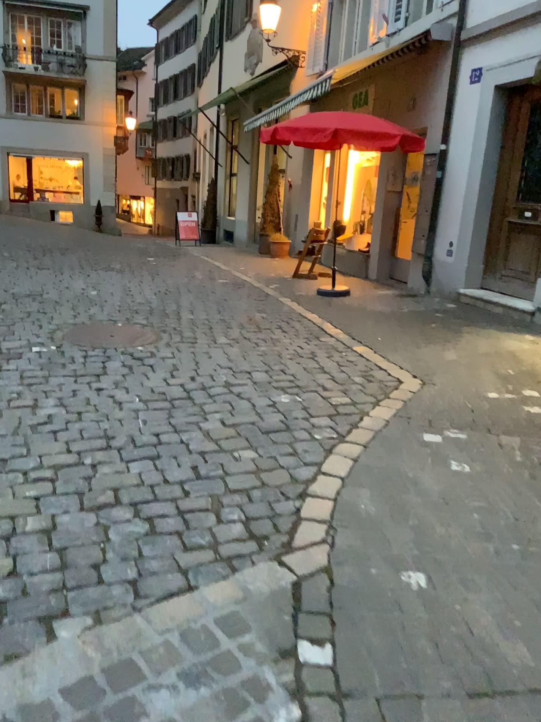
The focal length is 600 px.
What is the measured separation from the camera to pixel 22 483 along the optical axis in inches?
102

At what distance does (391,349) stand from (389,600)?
10.3 feet

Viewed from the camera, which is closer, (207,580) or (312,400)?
(207,580)

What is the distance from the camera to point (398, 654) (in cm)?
179

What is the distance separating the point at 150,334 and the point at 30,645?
3.38m

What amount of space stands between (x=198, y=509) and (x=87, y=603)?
690 mm

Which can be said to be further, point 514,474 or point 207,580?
point 514,474

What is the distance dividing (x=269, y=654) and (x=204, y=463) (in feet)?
4.15

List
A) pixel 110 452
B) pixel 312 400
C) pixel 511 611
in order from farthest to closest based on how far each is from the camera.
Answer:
pixel 312 400 > pixel 110 452 > pixel 511 611

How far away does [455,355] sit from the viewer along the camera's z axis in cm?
485

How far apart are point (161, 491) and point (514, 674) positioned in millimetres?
1522

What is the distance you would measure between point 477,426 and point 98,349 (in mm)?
2718

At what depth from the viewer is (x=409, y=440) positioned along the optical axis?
130 inches

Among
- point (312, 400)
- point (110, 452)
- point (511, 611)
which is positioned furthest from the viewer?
point (312, 400)

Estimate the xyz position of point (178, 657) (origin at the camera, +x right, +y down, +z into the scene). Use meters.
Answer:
(-0.26, 0.84, 1.72)

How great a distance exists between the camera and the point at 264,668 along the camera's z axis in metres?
1.72

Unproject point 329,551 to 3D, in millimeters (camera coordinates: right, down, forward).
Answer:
(223, 719, 2288)

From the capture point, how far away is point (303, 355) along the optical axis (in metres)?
4.75

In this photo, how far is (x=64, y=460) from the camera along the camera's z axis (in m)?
2.82

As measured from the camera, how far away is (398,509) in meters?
2.61

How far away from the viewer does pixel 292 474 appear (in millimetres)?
2893

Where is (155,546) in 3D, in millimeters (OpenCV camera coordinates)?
(-429, 692, 2268)
